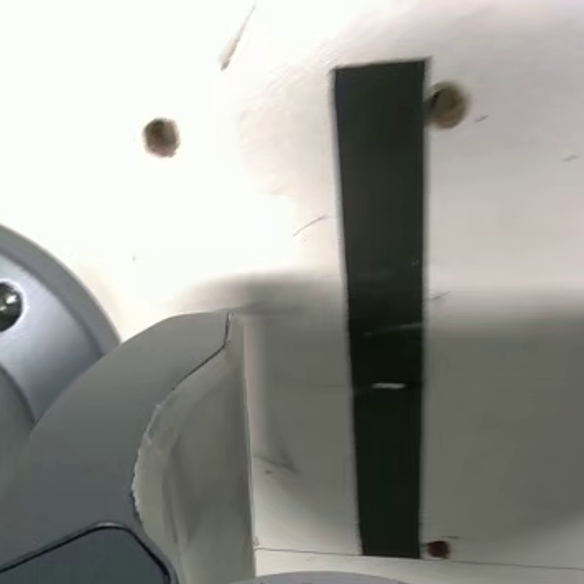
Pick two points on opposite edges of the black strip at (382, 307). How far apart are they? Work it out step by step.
True span ≈ 1.9 cm
Edges: (347, 307), (422, 308)
Apparent span = sqrt((422 - 347)^2 + (308 - 307)^2) = 75 px
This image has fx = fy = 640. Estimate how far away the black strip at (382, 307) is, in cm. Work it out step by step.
Distance from the camera = focal length * true span / apparent span = 640 * 1.9 / 75 = 16.2 cm
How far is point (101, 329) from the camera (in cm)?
17.8
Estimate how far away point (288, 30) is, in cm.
13.3
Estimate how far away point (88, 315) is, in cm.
17.5
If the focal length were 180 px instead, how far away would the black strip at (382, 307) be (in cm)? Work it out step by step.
Distance from the camera = focal length * true span / apparent span = 180 * 1.9 / 75 = 4.6 cm
